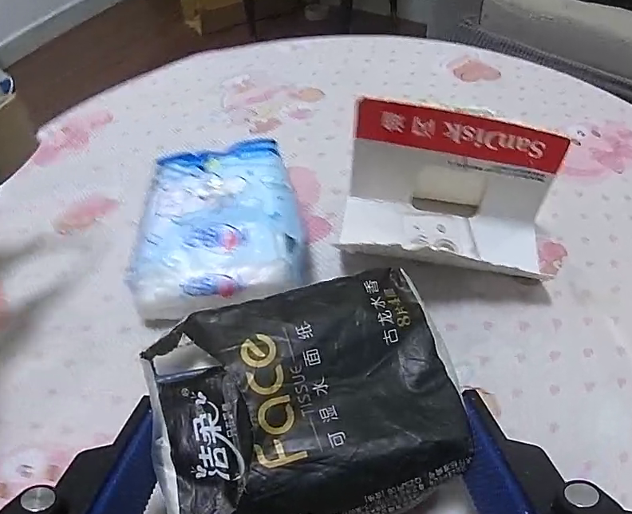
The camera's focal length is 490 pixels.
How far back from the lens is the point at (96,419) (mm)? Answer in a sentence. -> The point at (96,419) sits 136 millimetres from the camera.
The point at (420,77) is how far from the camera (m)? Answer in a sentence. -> The distance between the lens and the point at (420,77) is 0.259 metres.
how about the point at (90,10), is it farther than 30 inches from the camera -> yes
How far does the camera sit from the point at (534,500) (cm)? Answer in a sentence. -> In this image, the depth of the point at (534,500) is roughly 7.3 centimetres.
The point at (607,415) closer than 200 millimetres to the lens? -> yes
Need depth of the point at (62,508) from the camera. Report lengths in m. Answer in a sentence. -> From the viewpoint of this photo, the point at (62,508) is 0.069 metres away.
